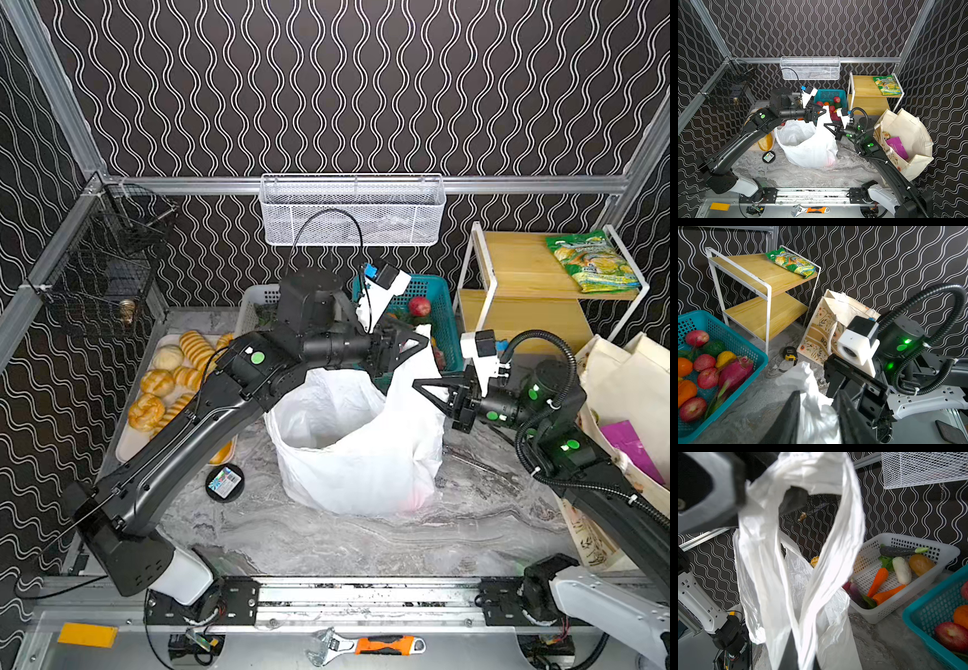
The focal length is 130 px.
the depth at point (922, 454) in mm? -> 339 mm
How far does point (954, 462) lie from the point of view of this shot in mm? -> 310 mm
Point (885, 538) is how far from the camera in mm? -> 637 mm
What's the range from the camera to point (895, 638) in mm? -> 405 mm
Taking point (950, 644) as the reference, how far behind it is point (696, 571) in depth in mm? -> 212 mm
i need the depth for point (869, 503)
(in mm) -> 712 mm
